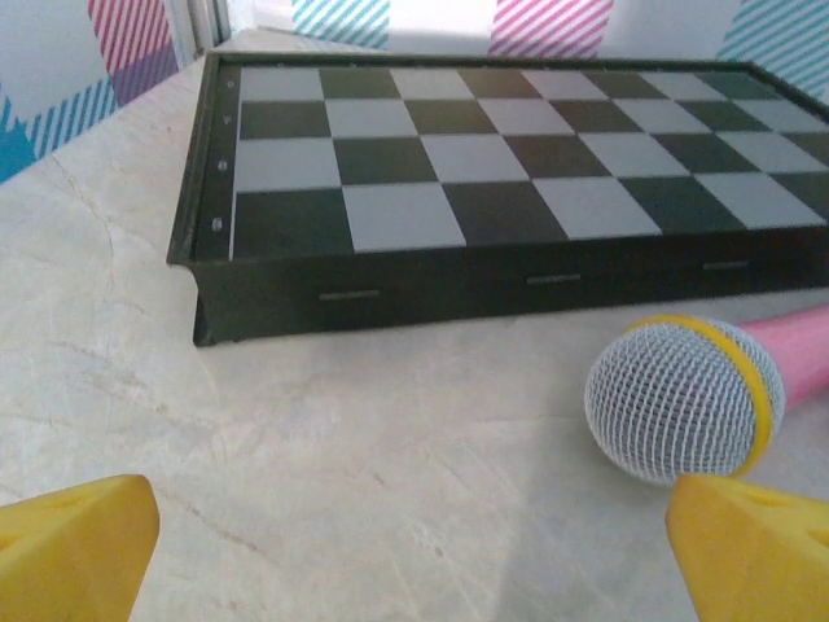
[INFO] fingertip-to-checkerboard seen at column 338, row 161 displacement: 2.9 centimetres left; 3.6 centimetres up; 15.0 centimetres forward.
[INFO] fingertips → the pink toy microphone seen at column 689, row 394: 8.6 centimetres.
